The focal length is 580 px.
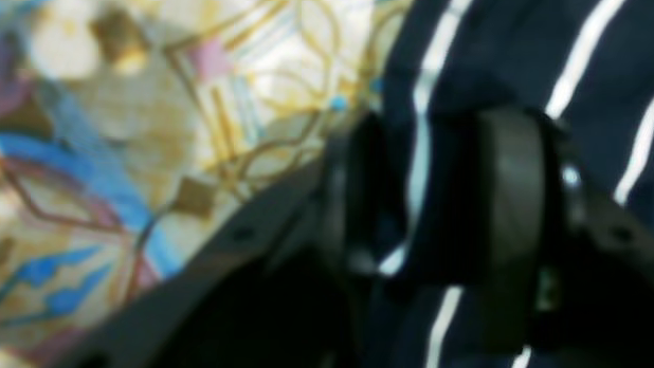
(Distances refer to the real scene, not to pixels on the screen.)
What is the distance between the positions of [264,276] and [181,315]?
0.040ft

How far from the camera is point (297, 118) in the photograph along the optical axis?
12.2 cm

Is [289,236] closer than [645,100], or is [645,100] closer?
[289,236]

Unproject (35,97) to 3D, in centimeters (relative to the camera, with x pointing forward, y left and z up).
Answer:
(11.7, 5.1, 1.6)

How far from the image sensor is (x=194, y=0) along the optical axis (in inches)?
4.52

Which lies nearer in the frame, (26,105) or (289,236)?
(289,236)

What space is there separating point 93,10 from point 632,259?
0.101 metres

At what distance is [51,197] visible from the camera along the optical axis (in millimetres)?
122

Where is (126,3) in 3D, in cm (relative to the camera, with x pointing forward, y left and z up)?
(11.4, 3.5, 3.3)

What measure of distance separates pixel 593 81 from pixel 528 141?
35mm

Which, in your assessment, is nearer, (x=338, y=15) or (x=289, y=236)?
(x=289, y=236)

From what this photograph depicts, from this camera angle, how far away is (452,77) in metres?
0.109

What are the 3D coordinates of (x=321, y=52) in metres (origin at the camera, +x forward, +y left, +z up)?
(0.119, 0.000, 0.027)

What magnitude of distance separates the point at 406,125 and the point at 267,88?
0.097 ft

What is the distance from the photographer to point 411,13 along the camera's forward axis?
0.365ft

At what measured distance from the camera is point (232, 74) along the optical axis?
0.119m

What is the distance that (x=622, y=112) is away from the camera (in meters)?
0.115

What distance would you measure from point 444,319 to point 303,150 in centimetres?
4.7

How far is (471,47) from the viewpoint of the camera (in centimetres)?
10.9

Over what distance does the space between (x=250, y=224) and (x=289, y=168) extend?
3.5cm

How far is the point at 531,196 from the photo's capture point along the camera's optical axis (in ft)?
0.283
